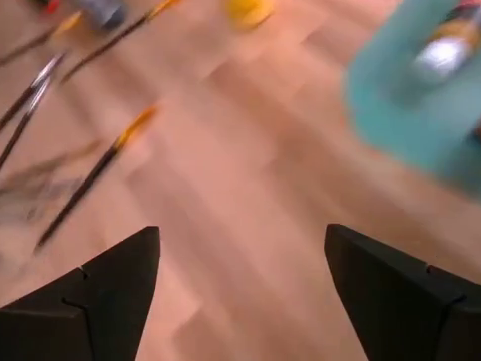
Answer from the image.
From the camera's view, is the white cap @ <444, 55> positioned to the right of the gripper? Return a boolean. true
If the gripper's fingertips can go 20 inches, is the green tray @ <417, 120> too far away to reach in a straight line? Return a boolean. false
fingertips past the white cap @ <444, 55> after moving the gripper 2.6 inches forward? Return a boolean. false
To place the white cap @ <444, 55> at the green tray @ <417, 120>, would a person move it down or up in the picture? down
